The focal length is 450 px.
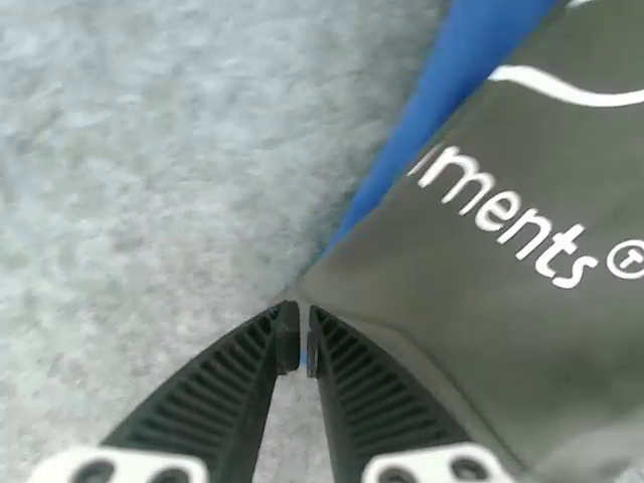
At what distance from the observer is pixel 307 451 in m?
0.21

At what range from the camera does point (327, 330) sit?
0.12 meters

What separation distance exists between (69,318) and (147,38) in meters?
0.12

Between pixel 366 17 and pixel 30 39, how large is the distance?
11.2 centimetres

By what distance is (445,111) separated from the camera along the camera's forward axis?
0.456 ft

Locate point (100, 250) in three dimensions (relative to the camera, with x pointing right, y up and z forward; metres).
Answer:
(-0.090, -0.003, 0.176)

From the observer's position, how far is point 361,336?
11.6cm

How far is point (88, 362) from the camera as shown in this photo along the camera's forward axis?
19.4cm

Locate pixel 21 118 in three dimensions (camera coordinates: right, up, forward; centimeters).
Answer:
(-10.9, 4.3, 15.9)

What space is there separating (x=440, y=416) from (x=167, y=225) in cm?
12.5

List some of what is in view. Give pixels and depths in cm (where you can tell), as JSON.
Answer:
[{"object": "blue shirt", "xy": [453, 82], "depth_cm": 13.6}, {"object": "dark grey shirt", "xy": [483, 333]}]

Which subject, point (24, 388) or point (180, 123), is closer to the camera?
point (180, 123)

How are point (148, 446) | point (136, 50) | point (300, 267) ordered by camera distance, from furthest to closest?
point (300, 267) > point (136, 50) > point (148, 446)

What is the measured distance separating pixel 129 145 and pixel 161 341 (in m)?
0.08

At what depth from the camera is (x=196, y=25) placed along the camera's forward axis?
0.15 metres

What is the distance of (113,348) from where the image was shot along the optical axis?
0.19m

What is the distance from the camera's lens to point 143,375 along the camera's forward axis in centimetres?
19.6

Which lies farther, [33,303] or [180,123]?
[33,303]
